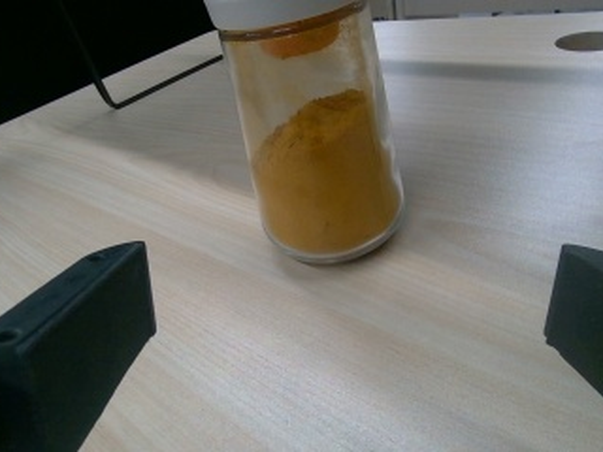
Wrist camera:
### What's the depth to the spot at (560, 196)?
~22.8 cm

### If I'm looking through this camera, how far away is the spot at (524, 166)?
~25.6 cm

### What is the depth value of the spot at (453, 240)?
~21.9 cm

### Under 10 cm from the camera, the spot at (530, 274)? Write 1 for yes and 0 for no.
0

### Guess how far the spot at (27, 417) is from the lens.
~5.7 cm

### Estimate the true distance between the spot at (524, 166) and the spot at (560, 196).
~3.6 cm

